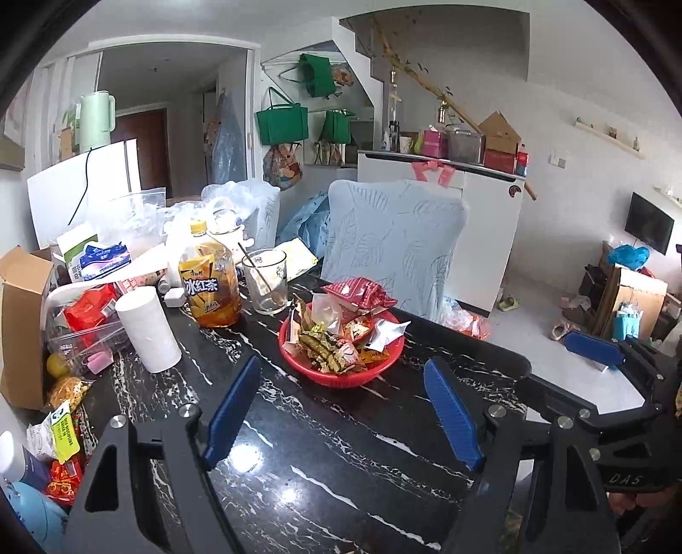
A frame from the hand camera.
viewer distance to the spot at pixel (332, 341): 331mm
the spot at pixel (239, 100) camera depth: 1600mm
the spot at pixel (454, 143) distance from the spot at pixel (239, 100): 1659mm
